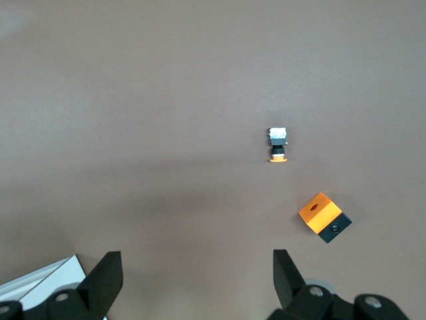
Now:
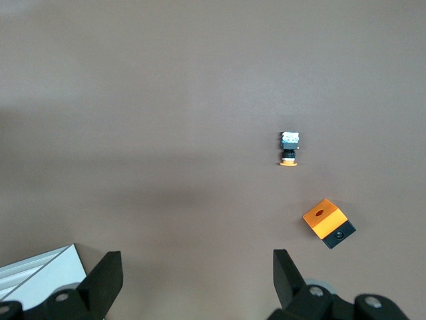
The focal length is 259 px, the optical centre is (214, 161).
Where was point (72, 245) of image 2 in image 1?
[73, 256]
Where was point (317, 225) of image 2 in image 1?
[311, 219]
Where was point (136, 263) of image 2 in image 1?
[136, 270]
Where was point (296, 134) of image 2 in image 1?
[283, 129]
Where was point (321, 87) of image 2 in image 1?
[305, 79]
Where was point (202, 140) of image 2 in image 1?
[191, 143]
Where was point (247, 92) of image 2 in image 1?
[231, 91]
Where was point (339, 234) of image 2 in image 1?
[334, 227]
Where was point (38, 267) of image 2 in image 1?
[40, 279]
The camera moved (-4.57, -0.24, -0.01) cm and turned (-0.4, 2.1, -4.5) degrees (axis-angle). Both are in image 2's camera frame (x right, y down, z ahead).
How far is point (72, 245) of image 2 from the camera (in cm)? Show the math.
Same point in image 1: (73, 256)
Lens distortion: small
Corrected for the turn = (73, 256) rotated by (0.4, -2.1, 4.5) degrees = (54, 244)
Parallax in x = 54 - 72 = -18 px
Pixels from centre = 54 - 214 = -160 px
Depth = (focal length * move right - pixels from centre * move ahead) / parallax = (259 * (-4.57) - (-160) * (-0.01)) / (-18) = (-1183.63 - 1.6) / (-18) = -1185.23 / (-18) = 65.8 cm
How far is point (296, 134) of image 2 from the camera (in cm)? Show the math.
Same point in image 1: (283, 129)
Lens distortion: small
Corrected for the turn = (283, 129) rotated by (0.4, -2.1, 4.5) degrees = (275, 133)
Parallax in x = 275 - 296 = -21 px
Pixels from centre = 275 - 214 = 61 px
Depth = (focal length * move right - pixels from centre * move ahead) / parallax = (259 * (-4.57) - 61 * (-0.01)) / (-21) = (-1183.63 - (-0.61)) / (-21) = -1183.02 / (-21) = 56.3 cm
